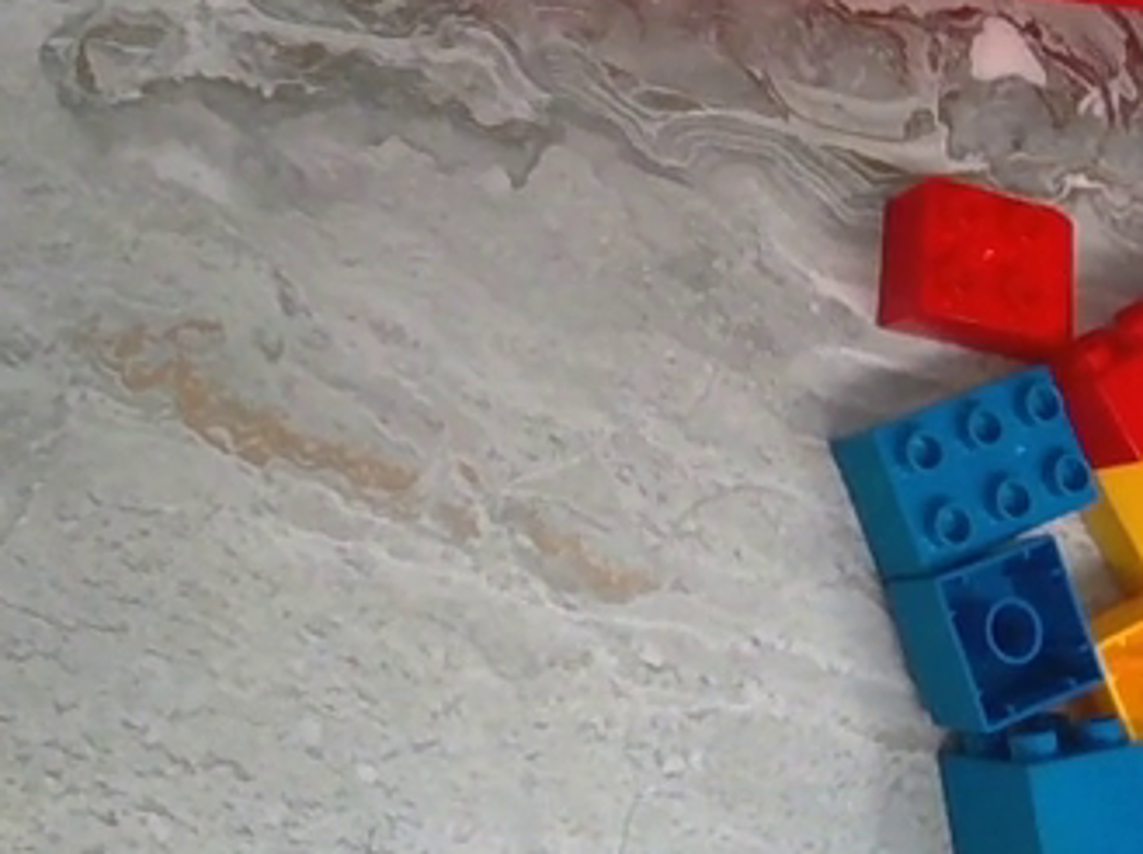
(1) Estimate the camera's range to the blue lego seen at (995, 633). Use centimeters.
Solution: 29 cm
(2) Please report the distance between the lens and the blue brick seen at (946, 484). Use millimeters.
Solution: 286 mm
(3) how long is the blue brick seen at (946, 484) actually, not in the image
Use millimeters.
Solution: 51 mm
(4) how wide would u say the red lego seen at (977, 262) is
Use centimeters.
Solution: 4 cm
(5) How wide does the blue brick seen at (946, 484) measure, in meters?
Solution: 0.03 m
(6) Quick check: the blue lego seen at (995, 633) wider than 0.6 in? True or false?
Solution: true
